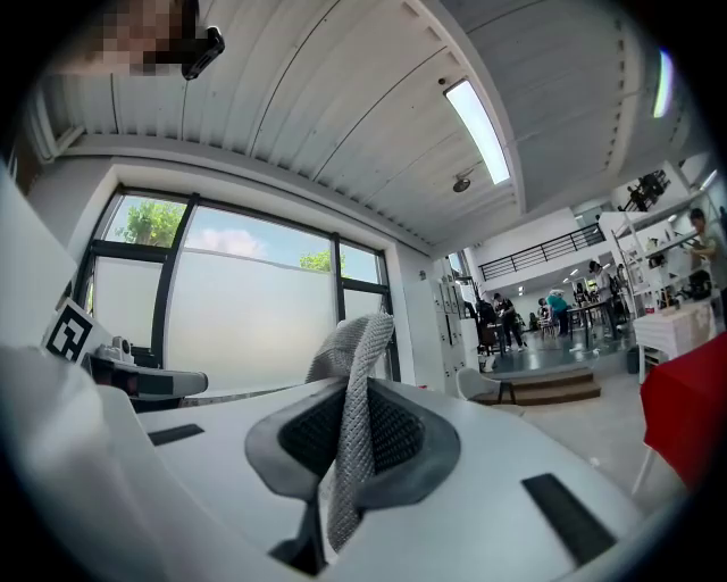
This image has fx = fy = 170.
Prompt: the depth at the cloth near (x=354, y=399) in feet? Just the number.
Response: 0.3

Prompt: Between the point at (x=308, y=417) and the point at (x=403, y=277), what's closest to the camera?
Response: point at (x=308, y=417)

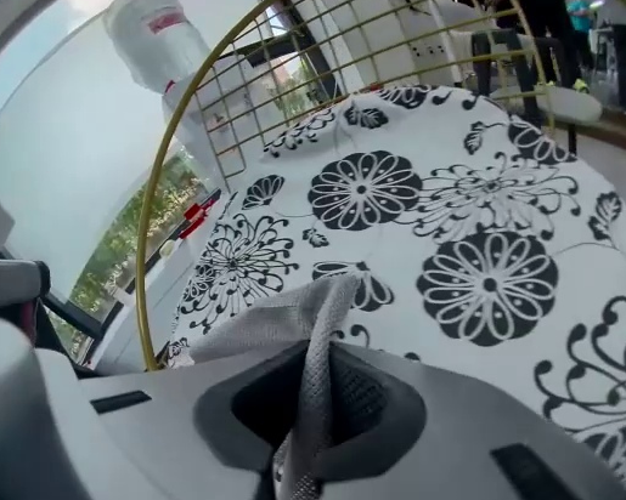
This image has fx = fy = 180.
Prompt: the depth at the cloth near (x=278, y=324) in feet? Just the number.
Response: 0.4

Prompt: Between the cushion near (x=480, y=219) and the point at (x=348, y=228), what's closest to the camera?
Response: cushion near (x=480, y=219)

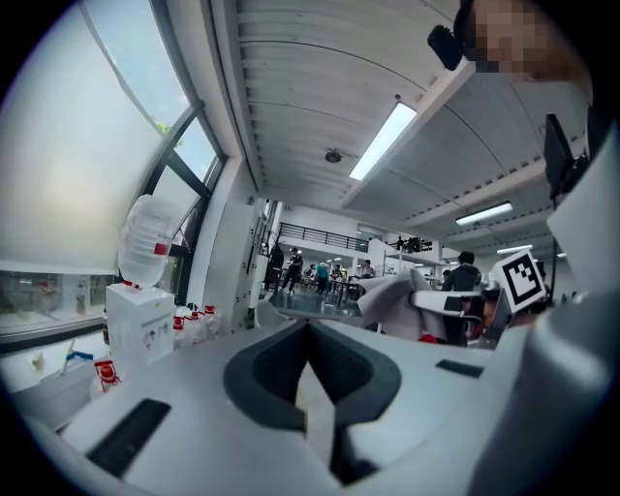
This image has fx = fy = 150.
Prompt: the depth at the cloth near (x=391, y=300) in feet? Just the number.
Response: 0.7

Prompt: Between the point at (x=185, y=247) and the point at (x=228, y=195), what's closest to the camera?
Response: point at (x=185, y=247)

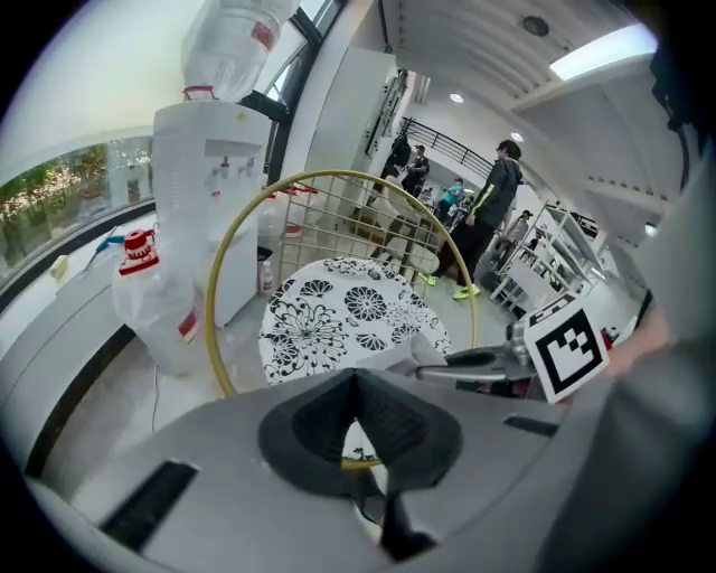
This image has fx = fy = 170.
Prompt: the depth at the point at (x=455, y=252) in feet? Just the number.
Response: 1.3

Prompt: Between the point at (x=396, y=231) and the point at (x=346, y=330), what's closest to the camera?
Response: point at (x=346, y=330)

